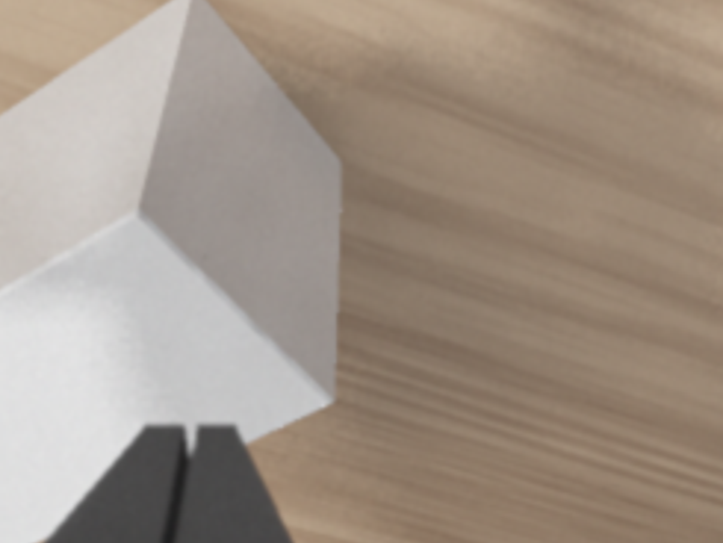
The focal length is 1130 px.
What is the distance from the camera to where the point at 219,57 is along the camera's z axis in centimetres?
25.0

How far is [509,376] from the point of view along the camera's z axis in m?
0.34

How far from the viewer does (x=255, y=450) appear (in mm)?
360

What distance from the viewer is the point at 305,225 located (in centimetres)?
25.0

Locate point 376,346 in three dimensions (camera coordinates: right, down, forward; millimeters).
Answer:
(4, 22, 330)

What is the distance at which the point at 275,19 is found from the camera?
26.2cm

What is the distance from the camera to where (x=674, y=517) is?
383 mm

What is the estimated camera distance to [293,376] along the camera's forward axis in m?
0.22

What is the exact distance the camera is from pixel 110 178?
0.685ft
